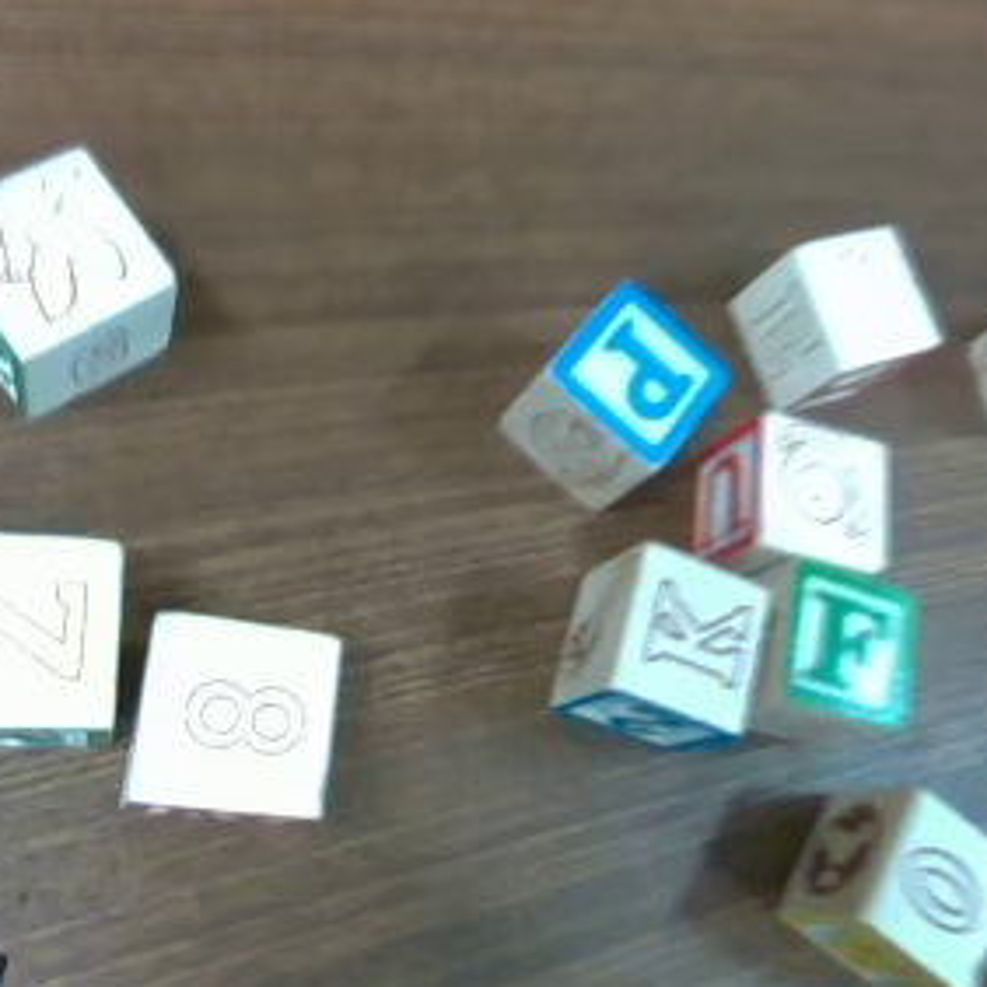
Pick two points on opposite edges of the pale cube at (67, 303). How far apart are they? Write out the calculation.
True size ≈ 3.8 cm
Edge pixels: (1, 184), (110, 380)
Apparent size = √((110 - 1)² + (380 - 184)²) = 224 px
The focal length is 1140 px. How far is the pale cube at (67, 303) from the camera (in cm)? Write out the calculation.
Depth = focal length × true size / apparent size = 1140 × 3.8 / 224 = 19.3 cm
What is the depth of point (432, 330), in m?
0.244
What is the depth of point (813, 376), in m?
0.250
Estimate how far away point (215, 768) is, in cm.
17.6
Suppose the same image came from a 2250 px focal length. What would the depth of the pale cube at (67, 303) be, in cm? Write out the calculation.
Depth = focal length × true size / apparent size = 2250 × 3.8 / 224 = 38.2 cm
